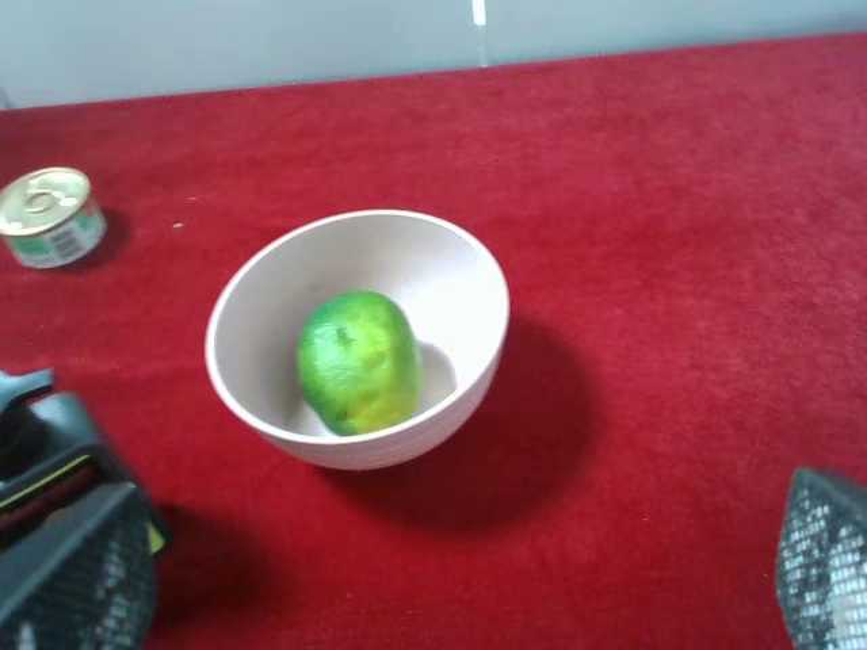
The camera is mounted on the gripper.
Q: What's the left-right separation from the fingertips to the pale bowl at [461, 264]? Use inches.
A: Something like 0.8 inches right.
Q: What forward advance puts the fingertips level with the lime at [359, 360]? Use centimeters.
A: Estimated 26.9 centimeters.
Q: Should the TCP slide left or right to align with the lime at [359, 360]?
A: Left.
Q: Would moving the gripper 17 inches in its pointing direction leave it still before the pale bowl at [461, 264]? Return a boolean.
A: False
